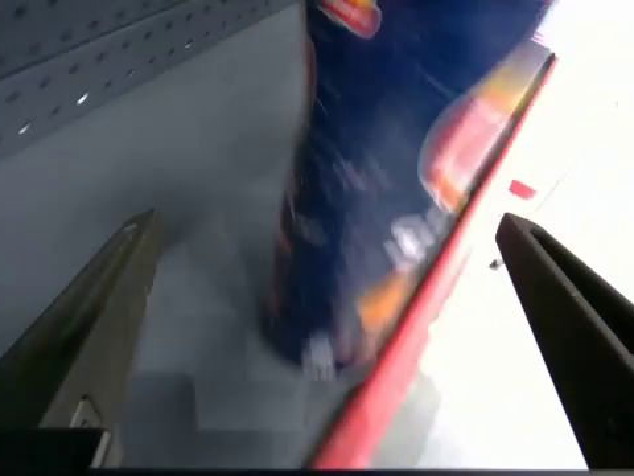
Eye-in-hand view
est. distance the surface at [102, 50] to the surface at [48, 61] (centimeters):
4.8
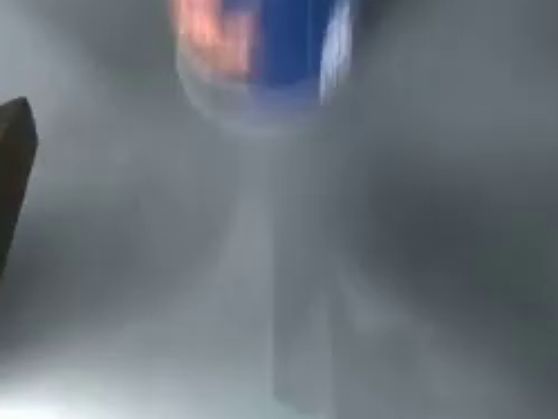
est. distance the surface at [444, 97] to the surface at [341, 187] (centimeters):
5.0
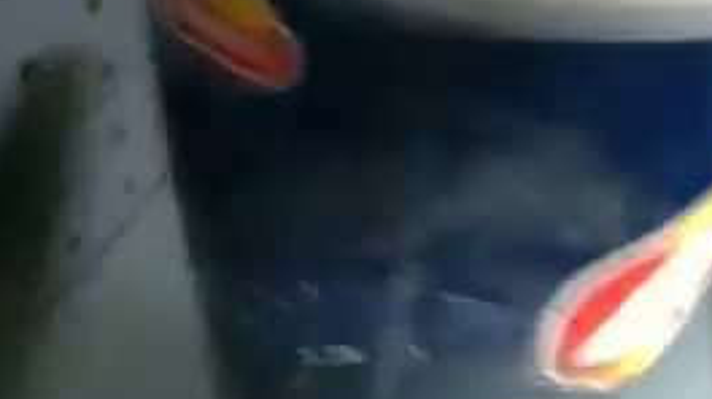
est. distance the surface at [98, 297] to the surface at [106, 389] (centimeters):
2.8
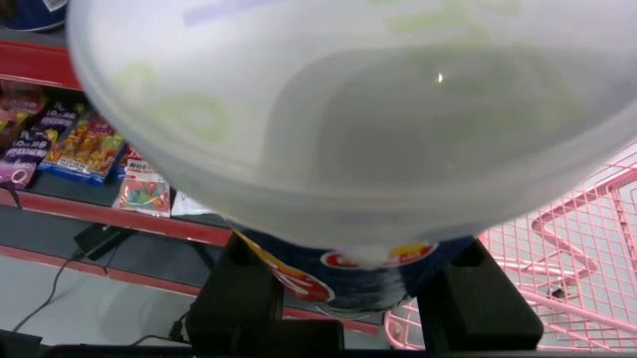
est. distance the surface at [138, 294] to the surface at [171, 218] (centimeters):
56.3
